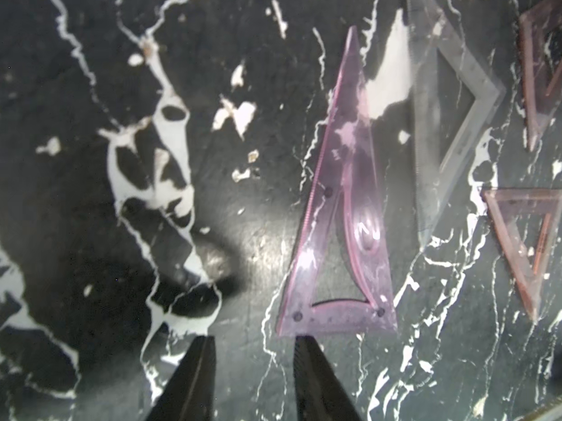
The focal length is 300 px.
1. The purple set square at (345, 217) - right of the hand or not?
yep
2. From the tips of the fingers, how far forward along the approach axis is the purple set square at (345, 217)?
4.3cm
